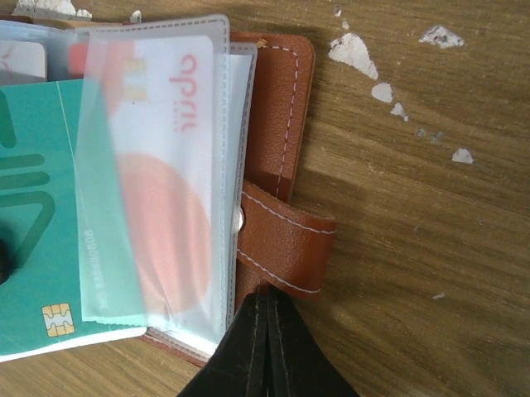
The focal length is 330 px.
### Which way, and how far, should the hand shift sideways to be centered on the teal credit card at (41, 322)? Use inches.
left by 2.9 inches

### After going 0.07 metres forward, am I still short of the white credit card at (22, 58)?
nope

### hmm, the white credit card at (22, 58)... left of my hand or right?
left

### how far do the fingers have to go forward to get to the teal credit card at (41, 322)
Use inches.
~0.2 inches

